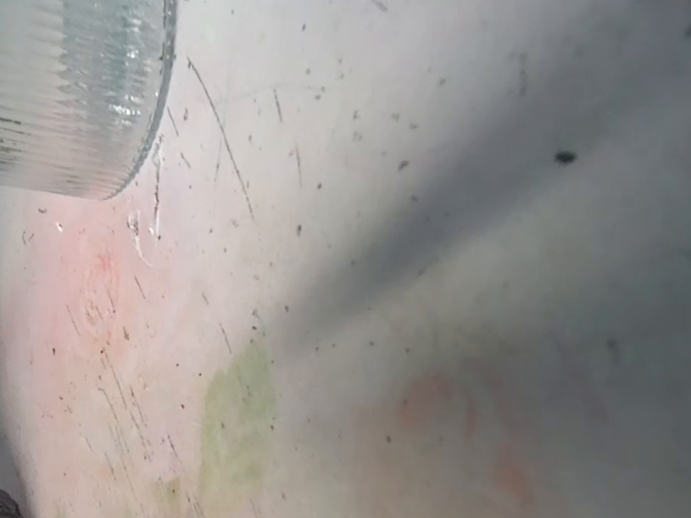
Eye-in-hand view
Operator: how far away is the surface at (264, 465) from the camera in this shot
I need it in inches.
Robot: 5.3 in
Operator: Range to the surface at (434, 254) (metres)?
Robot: 0.105 m
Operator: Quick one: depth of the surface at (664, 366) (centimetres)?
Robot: 8.2 cm
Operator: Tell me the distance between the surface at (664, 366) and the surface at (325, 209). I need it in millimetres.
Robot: 64 mm
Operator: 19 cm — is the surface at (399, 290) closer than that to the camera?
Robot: yes
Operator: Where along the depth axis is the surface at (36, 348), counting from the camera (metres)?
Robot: 0.247 m
